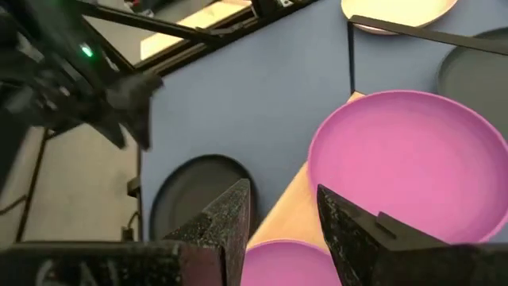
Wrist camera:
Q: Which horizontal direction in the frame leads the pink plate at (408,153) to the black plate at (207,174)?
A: Left
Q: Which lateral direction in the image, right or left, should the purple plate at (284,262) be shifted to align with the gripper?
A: Left
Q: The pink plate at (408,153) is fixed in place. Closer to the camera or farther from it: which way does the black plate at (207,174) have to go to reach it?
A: Closer
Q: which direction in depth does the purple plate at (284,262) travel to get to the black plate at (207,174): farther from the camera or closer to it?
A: Farther
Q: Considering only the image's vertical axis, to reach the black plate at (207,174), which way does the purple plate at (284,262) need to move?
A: Up
